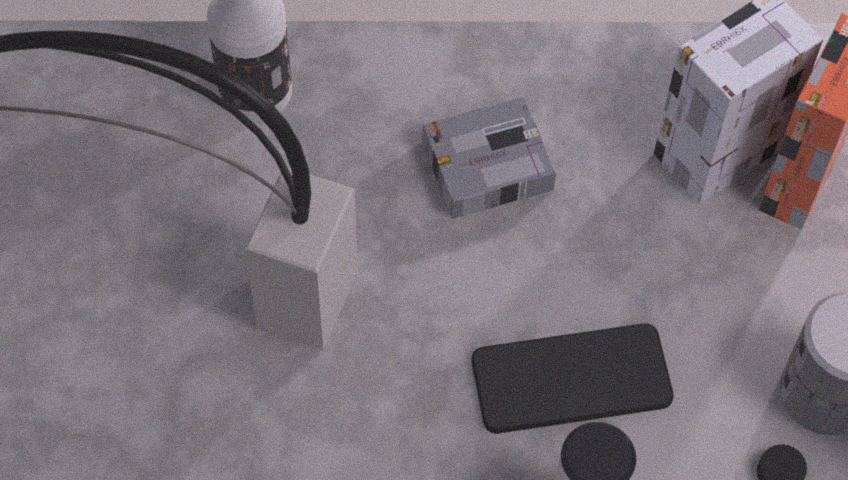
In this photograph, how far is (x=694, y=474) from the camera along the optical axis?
1.405 meters

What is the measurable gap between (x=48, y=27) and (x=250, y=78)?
0.717ft

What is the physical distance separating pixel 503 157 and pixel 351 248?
16.3cm

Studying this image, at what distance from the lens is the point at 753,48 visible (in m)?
1.401

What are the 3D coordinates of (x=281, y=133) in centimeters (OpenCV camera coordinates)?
(-9.8, -7.3, 124.9)

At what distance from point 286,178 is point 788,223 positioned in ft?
1.429

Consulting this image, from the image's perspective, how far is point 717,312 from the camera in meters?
1.472

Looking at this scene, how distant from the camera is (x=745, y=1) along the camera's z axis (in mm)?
2439

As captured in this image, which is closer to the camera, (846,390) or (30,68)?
(846,390)

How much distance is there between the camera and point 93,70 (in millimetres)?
1575

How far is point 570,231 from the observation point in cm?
150.6

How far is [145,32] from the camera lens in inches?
62.79

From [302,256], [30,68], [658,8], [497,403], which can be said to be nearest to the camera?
[302,256]

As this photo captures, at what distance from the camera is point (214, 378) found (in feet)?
4.719

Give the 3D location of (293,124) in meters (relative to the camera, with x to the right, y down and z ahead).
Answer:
(-0.111, -0.098, 1.552)

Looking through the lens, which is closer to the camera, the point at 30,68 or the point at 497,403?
the point at 497,403

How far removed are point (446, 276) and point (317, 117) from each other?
0.187 m

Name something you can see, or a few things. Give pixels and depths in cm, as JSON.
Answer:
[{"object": "box", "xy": [488, 157], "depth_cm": 150.4}]
